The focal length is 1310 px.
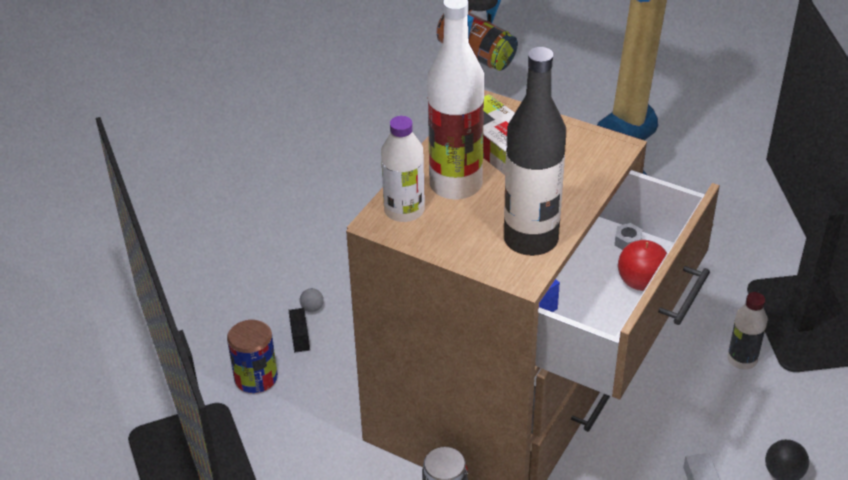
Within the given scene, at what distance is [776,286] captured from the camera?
7.682 feet

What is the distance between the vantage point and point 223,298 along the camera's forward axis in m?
2.357

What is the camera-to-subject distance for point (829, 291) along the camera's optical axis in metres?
2.330

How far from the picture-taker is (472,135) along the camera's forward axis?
1.777 meters

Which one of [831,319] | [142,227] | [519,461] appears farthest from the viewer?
[142,227]

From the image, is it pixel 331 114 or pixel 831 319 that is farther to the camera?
pixel 331 114

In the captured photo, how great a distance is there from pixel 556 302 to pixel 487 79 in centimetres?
105.4

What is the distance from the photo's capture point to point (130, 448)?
2.101m

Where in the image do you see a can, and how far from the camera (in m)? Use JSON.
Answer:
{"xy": [252, 356], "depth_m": 2.124}

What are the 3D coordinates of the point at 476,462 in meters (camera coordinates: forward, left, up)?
(1.988, -0.080, -0.338)

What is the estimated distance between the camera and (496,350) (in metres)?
1.796

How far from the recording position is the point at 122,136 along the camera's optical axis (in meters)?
2.707

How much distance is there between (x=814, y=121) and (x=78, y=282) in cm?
132.7

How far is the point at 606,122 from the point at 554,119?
809 mm

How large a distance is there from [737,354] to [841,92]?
0.466 m

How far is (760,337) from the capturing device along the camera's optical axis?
216.5 centimetres

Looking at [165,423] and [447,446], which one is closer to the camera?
[447,446]

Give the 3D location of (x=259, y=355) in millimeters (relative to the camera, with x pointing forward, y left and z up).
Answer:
(2129, 268, -188)
